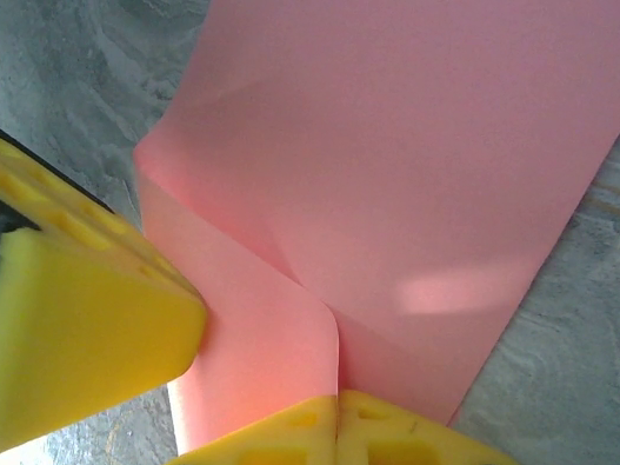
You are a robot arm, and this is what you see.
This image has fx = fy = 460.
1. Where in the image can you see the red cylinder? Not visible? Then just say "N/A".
N/A
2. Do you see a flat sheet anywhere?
Yes
